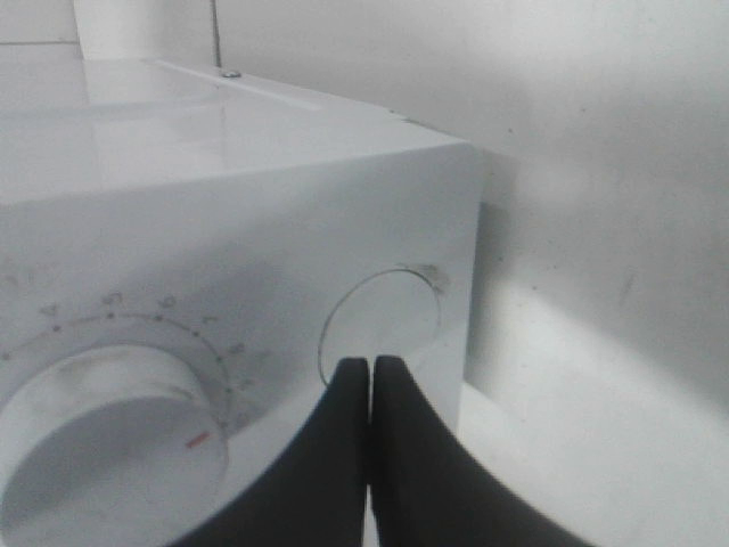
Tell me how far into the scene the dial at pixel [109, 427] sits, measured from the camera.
Roughly 0.096 meters from the viewpoint.
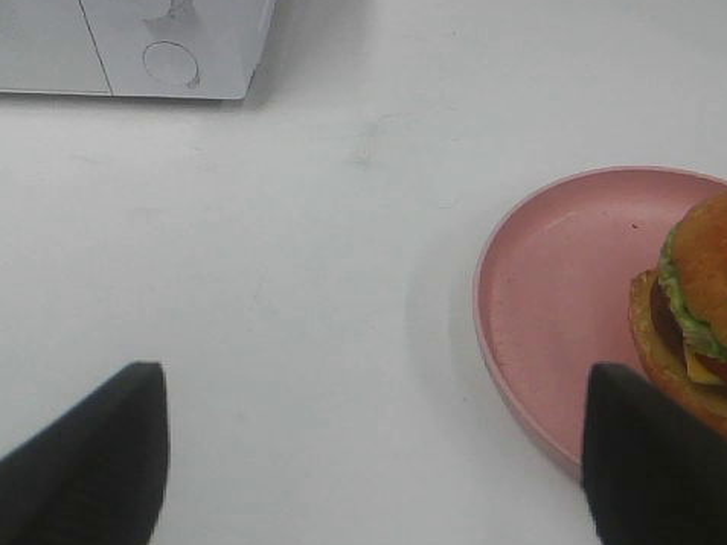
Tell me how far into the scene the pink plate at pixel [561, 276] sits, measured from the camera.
Roughly 0.435 meters from the viewpoint.
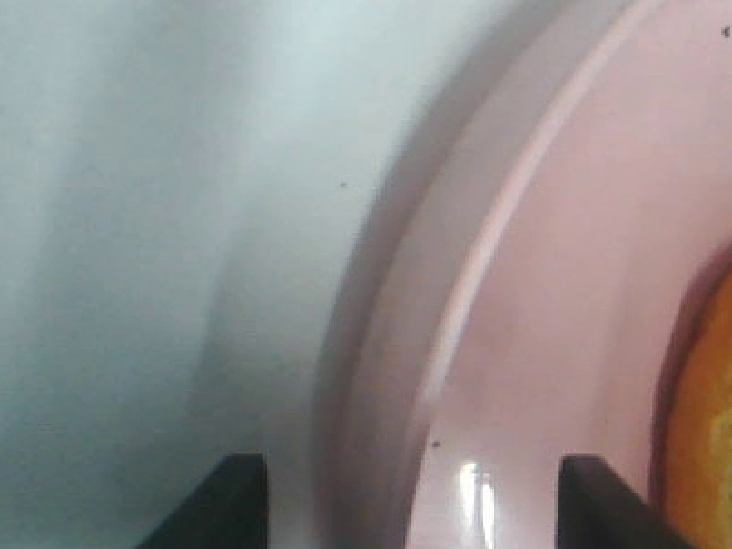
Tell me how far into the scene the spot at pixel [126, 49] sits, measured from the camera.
Roughly 0.114 meters from the viewpoint.
